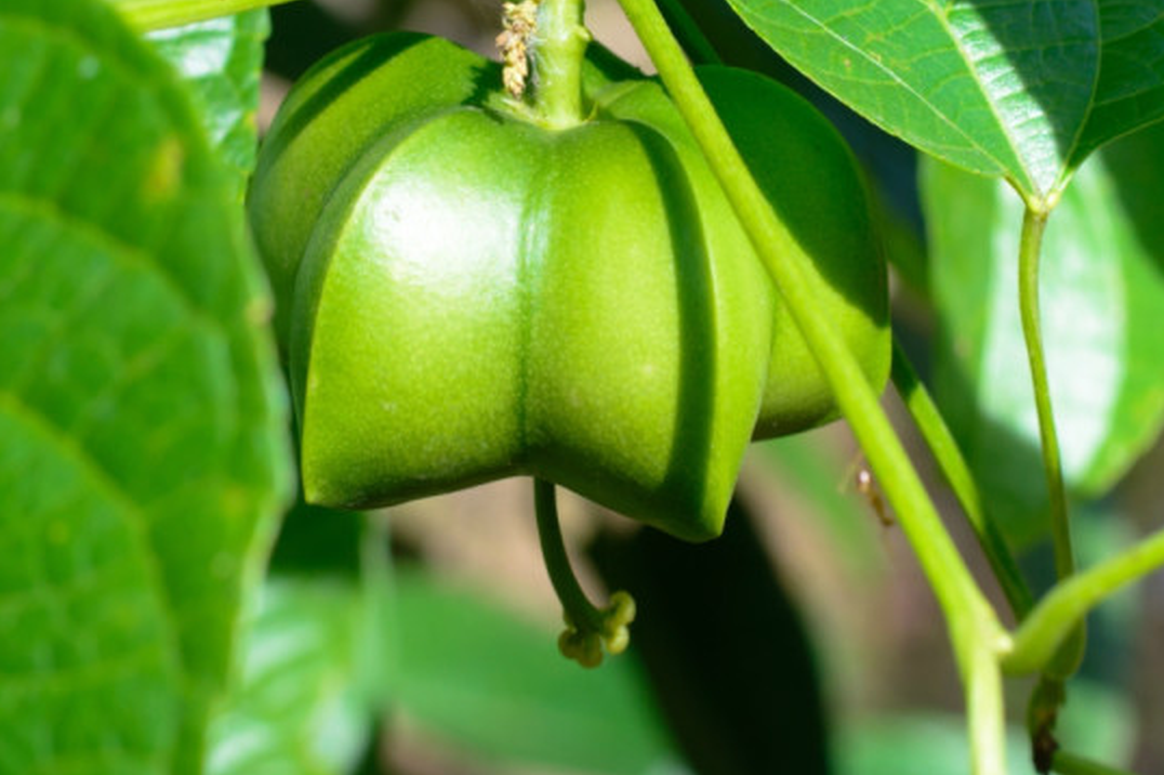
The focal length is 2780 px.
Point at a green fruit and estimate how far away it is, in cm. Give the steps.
Pixel: (548, 282)
Edges: (258, 247), (885, 321)
Size in pixels = √((885 − 258)² + (321 − 247)²) = 631 px
Physical size ≈ 4.5 cm
Distance = focal length × physical size / size in pixels = 2780 × 4.5 / 631 = 19.8 cm
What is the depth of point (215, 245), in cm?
17.3
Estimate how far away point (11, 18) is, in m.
0.183
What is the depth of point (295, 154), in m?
0.214
